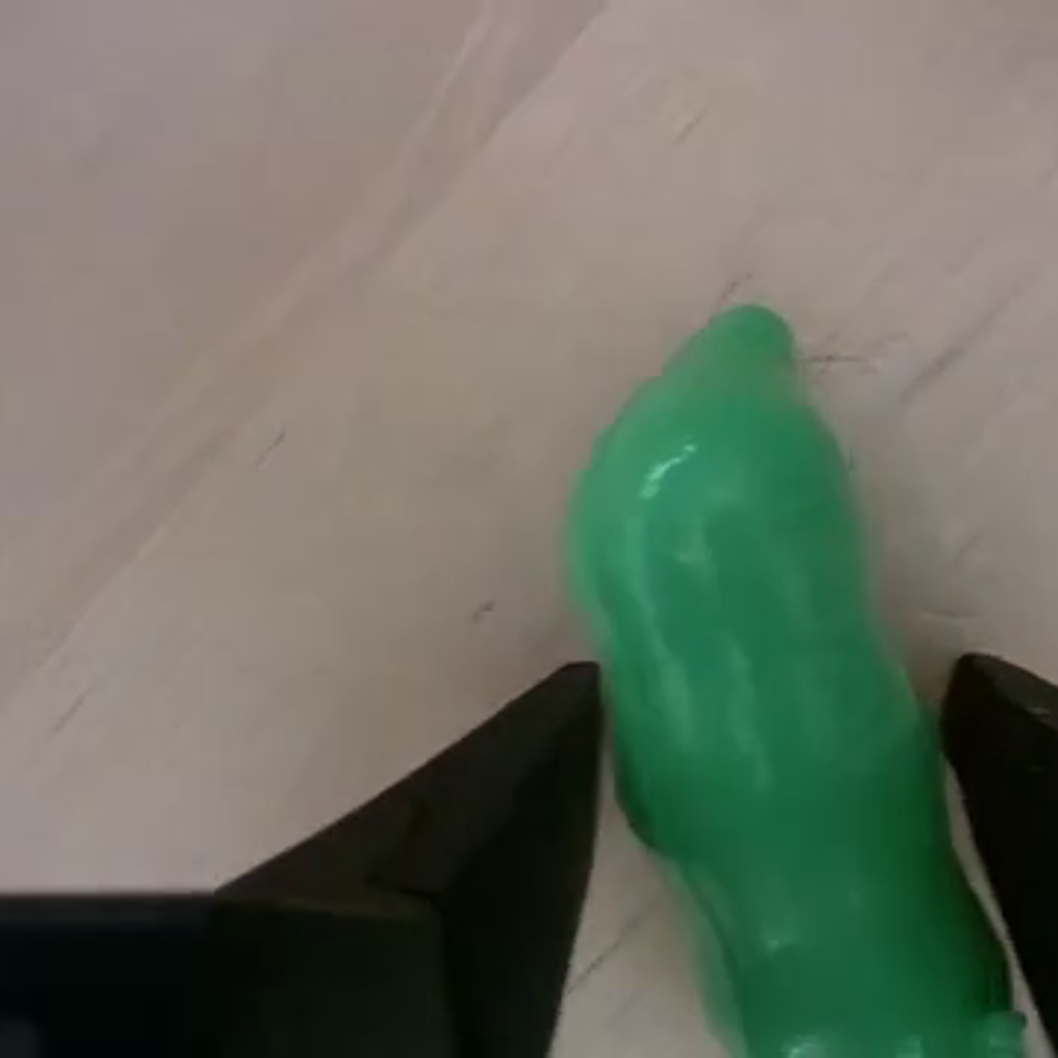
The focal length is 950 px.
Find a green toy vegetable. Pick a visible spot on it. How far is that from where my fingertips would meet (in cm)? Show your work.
Where the fingertips would meet: at (758, 705), depth ≈ 11.0 cm
Green toy vegetable: at (768, 733), depth ≈ 8.9 cm
Ahead = object depth - fingertip depth = 8.9 - 11.0 = -2.1 cm
Right of the fingertips ≈ -0.1 cm
Down from the fingertips ≈ -0.1 cm
Total distance = √(ahead² + right² + down²) = √((-2.1)² + (-0.1)² + (-0.1)²) = 2.1 cm
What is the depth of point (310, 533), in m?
0.105
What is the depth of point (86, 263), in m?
0.106
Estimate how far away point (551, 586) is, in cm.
10.3
